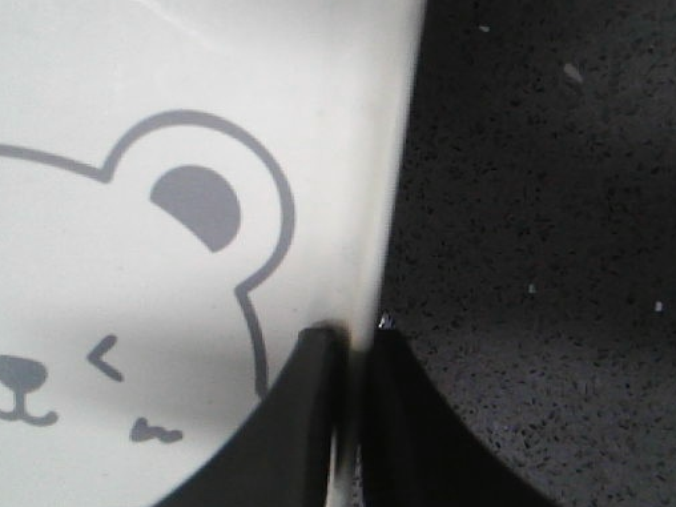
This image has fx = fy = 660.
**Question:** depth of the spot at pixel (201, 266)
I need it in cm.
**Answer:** around 13.3 centimetres

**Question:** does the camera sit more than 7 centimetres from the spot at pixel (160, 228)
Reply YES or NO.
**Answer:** YES

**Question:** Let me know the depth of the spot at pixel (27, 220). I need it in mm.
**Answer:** around 134 millimetres

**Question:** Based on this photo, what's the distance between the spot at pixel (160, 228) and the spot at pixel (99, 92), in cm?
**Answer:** around 2.8 centimetres

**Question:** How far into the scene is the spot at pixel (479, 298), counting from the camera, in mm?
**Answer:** around 215 millimetres

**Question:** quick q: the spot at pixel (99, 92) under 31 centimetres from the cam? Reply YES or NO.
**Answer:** YES

